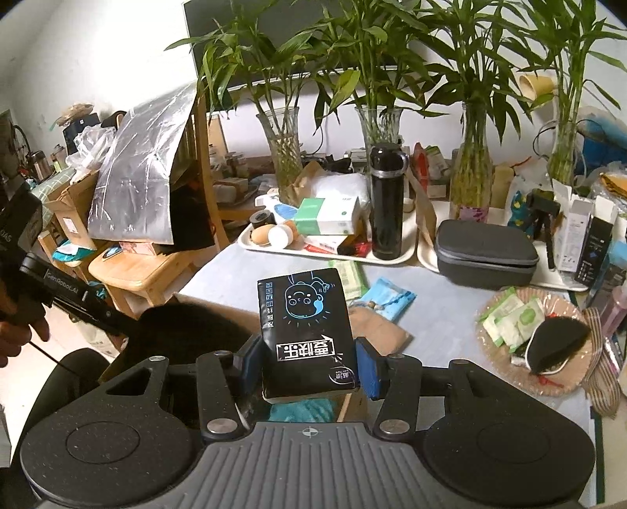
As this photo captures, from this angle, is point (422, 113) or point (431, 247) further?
point (431, 247)

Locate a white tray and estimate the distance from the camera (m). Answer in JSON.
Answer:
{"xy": [321, 253], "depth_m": 0.644}

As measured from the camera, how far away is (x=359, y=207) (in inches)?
25.30

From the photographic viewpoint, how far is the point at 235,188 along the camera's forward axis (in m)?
1.138

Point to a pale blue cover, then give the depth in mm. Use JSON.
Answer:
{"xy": [443, 313], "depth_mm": 472}

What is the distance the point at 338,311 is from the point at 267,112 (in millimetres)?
664

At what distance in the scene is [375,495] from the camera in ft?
0.122

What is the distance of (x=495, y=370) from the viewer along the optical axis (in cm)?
36.3

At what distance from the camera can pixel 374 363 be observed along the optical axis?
0.097m

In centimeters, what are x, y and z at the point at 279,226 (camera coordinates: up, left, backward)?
(10.3, 6.9, -65.0)

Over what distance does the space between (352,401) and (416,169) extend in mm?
883

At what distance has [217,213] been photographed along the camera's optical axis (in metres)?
0.987

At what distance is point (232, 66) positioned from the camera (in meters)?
0.534

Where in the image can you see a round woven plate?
(564, 375)

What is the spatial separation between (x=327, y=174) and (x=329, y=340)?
71.6 centimetres

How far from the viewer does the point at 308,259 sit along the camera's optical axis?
2.108 ft

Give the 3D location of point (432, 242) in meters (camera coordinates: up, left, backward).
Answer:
(0.061, -0.245, -0.557)

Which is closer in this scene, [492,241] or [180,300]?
[180,300]

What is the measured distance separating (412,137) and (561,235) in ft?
2.392

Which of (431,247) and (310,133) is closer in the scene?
(431,247)
